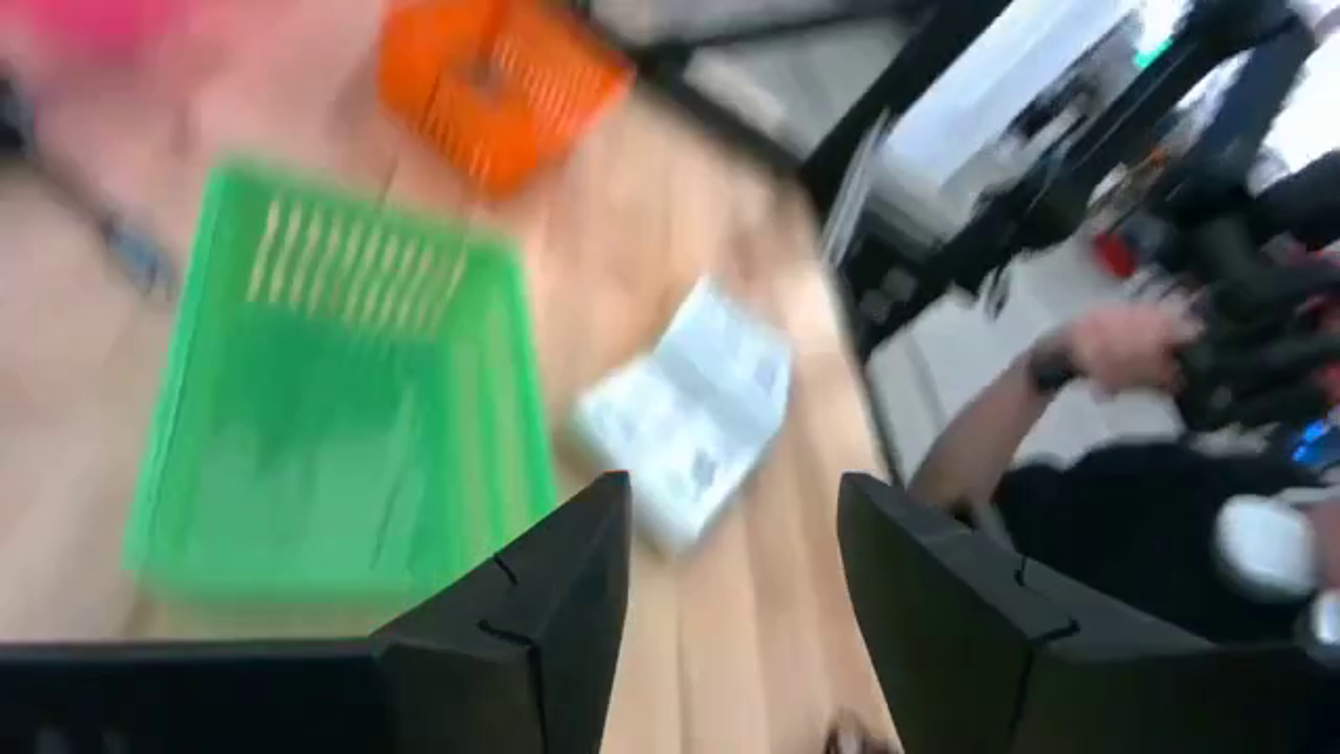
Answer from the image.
Which vertical edge of the frame is not the closest one to the green bin at x=346, y=472, left or right?
right

After a horizontal flip (left swapped with right), which half of the image would the green bin at x=346, y=472 be in, left or right?
right

